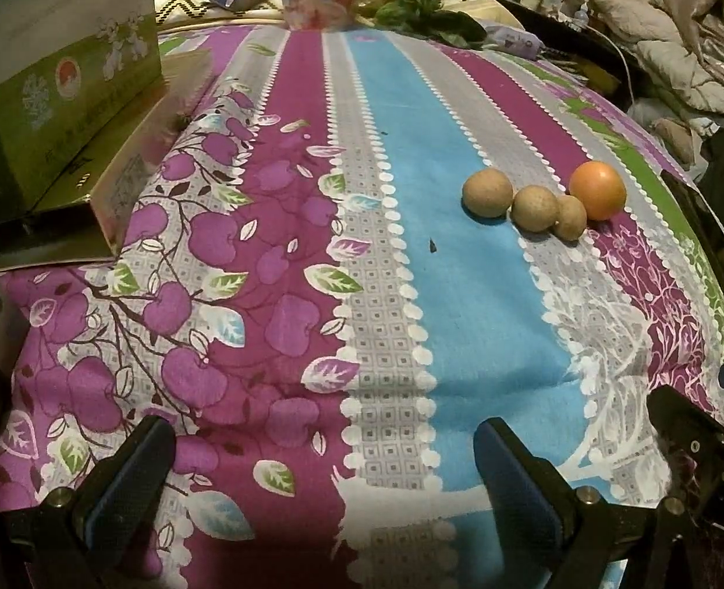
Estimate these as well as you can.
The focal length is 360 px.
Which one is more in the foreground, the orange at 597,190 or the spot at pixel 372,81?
orange at 597,190
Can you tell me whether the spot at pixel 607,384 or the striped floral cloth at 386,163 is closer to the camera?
spot at pixel 607,384
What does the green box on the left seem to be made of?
Cardboard, by the look of it
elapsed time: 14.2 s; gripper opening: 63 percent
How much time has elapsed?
14.2 s have elapsed.
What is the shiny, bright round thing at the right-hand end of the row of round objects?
It looks like a small orange citrus fruit.
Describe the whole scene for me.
A patterned cloth with purple, grey, blue and green stripes is spread out beneath a robot's dark gripper. A few small round items sit together on the right, and a green box stands on the left. More fabric and assorted clutter can be seen towards the back.
